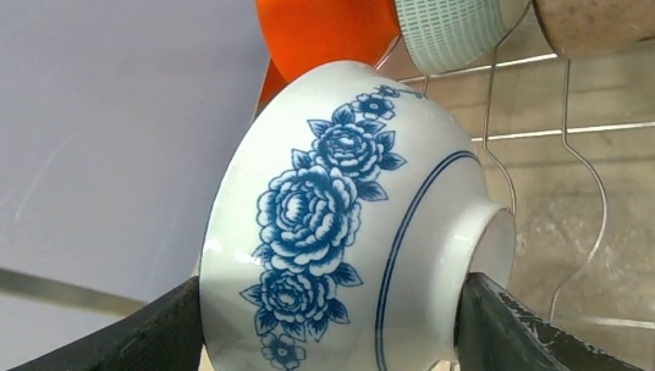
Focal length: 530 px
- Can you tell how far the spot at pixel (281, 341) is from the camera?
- 0.130 metres
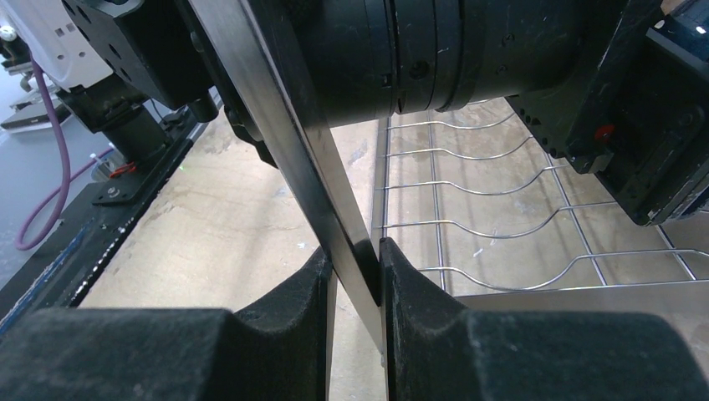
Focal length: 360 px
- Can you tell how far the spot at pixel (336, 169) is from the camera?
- 0.104 metres
